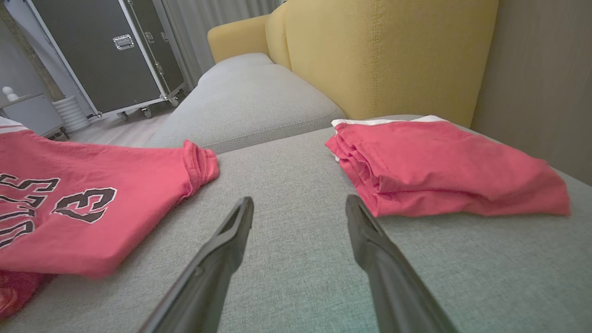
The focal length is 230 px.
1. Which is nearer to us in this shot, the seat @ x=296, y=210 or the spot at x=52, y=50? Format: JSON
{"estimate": "seat @ x=296, y=210"}
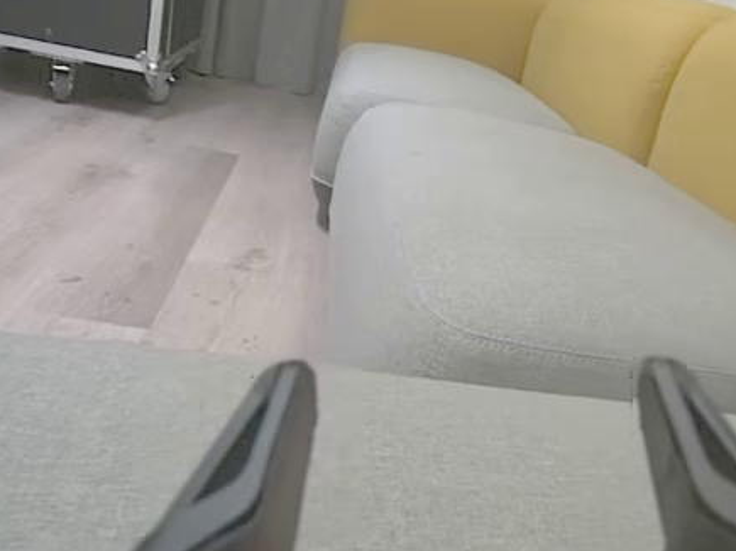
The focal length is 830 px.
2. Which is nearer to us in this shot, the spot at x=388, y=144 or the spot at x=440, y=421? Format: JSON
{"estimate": "spot at x=440, y=421"}
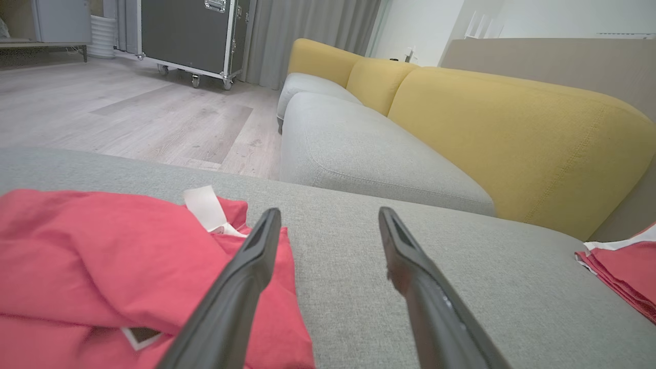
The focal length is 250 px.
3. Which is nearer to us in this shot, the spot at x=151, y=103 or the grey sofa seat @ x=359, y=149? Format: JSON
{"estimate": "grey sofa seat @ x=359, y=149"}
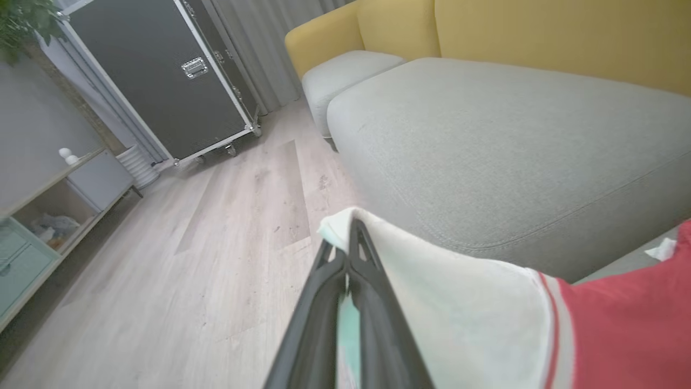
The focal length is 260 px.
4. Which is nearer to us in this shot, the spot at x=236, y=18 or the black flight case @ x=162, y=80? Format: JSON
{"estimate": "black flight case @ x=162, y=80"}
